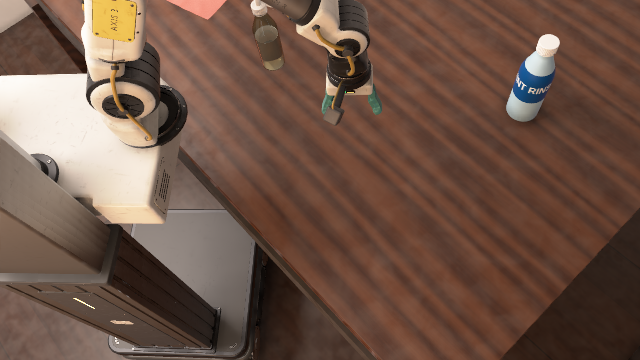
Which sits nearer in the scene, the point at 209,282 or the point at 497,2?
the point at 497,2

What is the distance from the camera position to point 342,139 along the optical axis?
1.194 metres

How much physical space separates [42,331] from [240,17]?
4.130ft

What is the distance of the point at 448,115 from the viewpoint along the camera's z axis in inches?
47.03

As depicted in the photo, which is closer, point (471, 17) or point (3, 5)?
point (471, 17)

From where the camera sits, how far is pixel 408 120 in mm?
1199

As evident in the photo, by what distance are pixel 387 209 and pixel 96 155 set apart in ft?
1.826

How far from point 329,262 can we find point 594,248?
1.651 feet

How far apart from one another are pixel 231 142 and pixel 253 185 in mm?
123

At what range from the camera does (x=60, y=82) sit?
98.7 centimetres

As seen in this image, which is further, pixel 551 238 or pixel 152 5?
pixel 152 5

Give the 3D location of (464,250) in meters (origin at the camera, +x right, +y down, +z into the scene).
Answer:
(0.279, 0.136, 1.056)

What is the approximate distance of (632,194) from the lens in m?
1.073

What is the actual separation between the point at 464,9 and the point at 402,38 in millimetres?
173

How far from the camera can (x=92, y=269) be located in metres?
0.908

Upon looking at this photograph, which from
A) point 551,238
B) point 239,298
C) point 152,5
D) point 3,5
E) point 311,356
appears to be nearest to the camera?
point 551,238

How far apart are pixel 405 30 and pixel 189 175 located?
1069 millimetres

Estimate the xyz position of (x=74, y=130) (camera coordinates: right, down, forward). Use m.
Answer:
(-0.421, -0.085, 0.935)

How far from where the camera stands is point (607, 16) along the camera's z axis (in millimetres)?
1272

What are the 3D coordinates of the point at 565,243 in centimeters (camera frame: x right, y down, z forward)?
(46.9, 12.1, 104.2)

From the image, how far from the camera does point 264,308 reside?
179.5 cm

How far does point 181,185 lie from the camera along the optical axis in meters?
2.033

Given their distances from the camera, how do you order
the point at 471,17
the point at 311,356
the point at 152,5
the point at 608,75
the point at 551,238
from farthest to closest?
the point at 311,356 → the point at 152,5 → the point at 471,17 → the point at 608,75 → the point at 551,238
